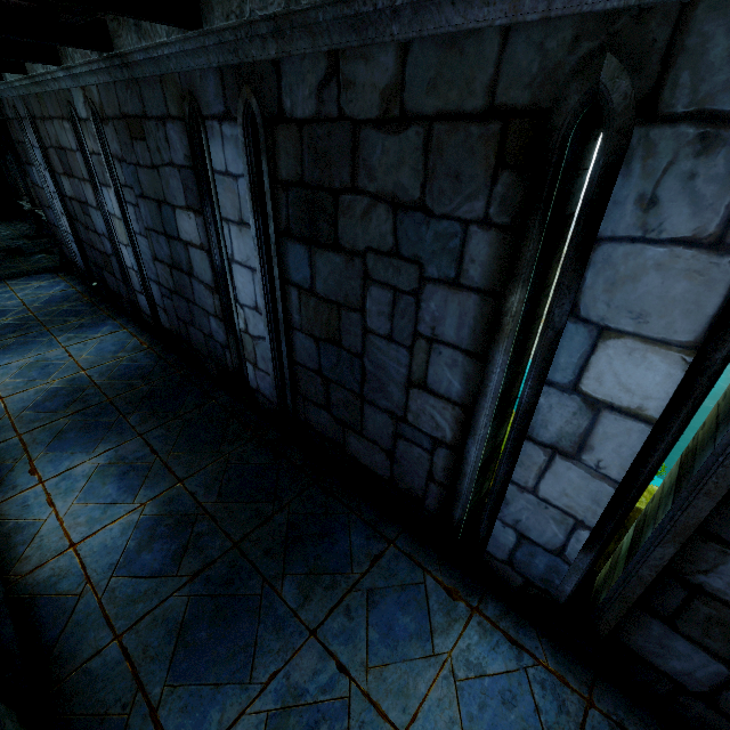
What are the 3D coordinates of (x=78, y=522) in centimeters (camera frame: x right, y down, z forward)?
(-293, 161, 373)

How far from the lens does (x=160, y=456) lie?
14.8ft

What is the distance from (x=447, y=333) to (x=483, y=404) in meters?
0.57

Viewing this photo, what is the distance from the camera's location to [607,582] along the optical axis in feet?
9.16

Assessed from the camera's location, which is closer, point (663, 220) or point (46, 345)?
point (663, 220)

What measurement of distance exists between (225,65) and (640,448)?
4.17 metres

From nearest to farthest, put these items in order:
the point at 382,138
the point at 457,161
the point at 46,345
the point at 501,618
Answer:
the point at 457,161 → the point at 382,138 → the point at 501,618 → the point at 46,345

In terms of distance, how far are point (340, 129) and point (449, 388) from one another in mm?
2030

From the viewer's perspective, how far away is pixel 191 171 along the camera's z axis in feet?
13.4

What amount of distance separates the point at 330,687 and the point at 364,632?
0.43 meters

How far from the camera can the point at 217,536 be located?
365 centimetres

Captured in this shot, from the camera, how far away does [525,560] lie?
9.80 feet

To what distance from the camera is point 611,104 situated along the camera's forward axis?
160 cm

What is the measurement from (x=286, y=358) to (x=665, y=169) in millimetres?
3540

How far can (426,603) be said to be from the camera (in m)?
3.17

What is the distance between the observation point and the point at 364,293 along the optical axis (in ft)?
9.94

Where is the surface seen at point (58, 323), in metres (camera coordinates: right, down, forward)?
(-6.26, -0.85, 7.46)

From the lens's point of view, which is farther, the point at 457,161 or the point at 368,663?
the point at 368,663

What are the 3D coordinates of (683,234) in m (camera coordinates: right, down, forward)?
(1.40, -0.57, 1.60)

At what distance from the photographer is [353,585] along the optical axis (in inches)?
129

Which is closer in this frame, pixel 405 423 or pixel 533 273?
pixel 533 273

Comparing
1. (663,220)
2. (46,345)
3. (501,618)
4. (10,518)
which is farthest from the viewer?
(46,345)

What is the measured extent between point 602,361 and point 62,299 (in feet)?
35.0
